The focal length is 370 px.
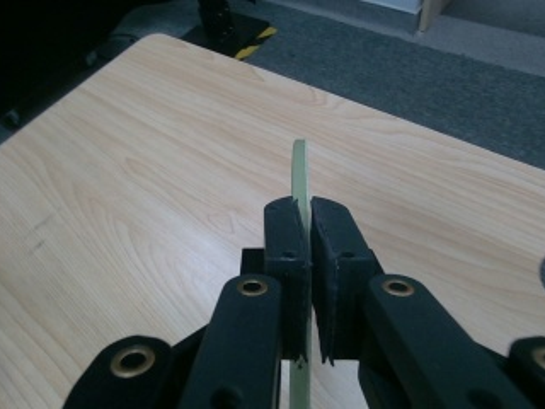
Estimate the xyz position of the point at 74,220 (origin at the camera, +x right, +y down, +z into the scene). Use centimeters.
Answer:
(-18.8, 1.5, 34.9)

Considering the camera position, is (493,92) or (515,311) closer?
(515,311)

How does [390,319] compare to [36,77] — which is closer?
[390,319]

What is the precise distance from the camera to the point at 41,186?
0.381m

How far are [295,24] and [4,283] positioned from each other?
1441 millimetres

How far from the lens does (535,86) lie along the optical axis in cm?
111.0

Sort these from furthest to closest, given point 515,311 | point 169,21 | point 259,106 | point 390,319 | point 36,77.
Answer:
point 169,21, point 36,77, point 259,106, point 515,311, point 390,319

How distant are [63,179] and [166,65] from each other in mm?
191

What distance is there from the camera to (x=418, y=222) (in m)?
0.296

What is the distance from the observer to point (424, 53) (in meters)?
1.266

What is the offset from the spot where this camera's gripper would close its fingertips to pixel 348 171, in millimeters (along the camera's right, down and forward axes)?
(60, -36, 222)

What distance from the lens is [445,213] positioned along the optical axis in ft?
0.974

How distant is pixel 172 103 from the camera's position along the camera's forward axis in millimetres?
422

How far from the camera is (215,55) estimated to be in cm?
46.1

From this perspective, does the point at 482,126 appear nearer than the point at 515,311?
No

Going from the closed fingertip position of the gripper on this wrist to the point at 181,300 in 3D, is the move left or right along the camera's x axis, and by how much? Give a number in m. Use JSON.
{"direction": "left", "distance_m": 0.079}

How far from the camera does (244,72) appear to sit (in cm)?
43.4

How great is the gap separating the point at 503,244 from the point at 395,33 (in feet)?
4.239

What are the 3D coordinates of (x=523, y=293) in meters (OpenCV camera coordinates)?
(0.173, 0.062, 0.255)

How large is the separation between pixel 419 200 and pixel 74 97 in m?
0.419

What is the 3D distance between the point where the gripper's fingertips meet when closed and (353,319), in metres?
0.040

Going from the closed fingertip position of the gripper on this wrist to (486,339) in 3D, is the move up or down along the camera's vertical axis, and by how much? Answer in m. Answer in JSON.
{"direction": "down", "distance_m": 0.082}

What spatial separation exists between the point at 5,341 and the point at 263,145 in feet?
0.896

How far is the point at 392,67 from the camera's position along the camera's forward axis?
1.253m

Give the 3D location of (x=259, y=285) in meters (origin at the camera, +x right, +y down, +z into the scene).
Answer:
(-0.002, 0.016, 0.073)

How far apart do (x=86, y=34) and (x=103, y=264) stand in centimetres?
128.2

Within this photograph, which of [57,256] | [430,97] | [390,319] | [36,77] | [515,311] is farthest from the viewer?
[36,77]
